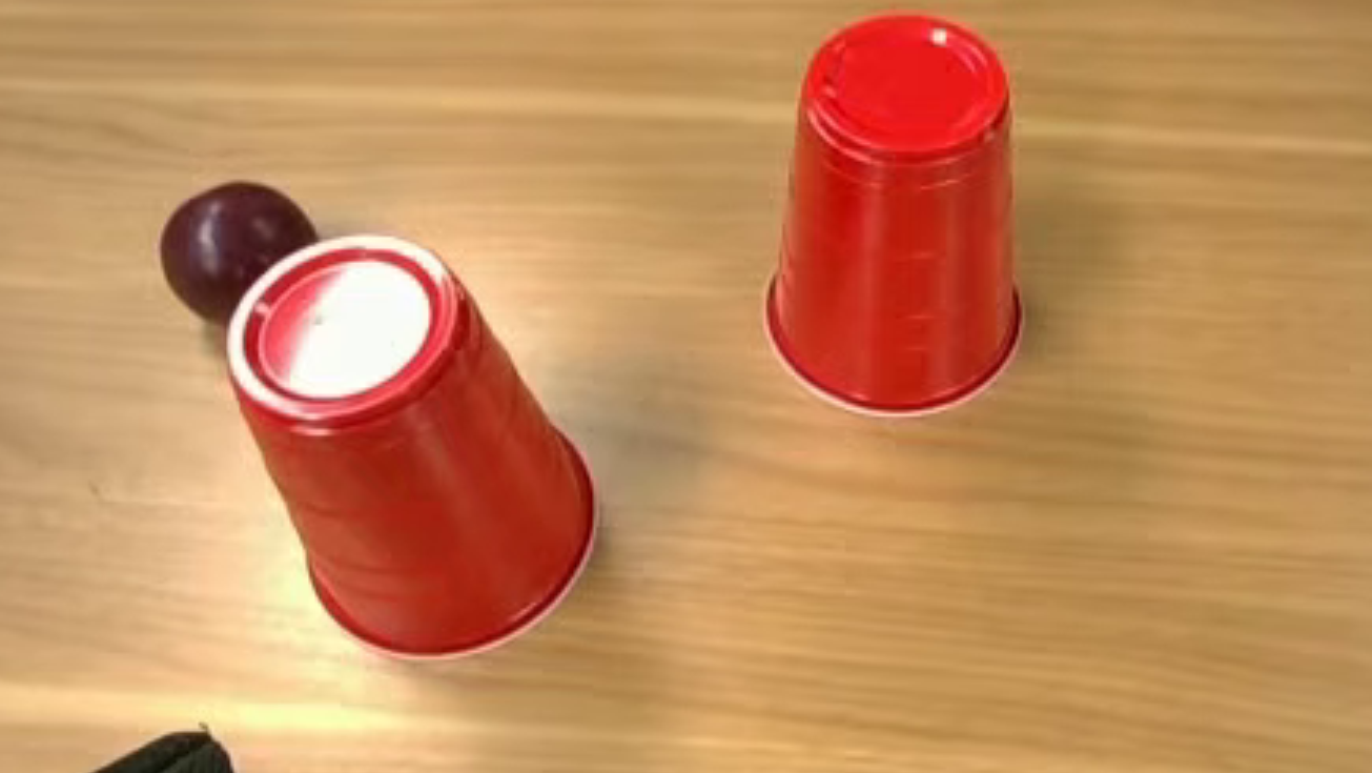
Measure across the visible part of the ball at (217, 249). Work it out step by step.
True size ≈ 5.3 cm
Edge pixels: (171, 291), (282, 192)
Size in the image = √((282 - 171)² + (291 - 192)²) = 149 px
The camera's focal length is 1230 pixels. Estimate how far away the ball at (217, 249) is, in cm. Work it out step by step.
Depth = focal length · true size / size in the image = 1230 · 5.3 / 149 = 43.8 cm
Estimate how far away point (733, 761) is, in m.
0.367
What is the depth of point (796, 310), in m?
0.430
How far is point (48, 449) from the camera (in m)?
0.433
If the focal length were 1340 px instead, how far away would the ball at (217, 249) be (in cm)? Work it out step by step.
Depth = focal length · true size / size in the image = 1340 · 5.3 / 149 = 47.7 cm
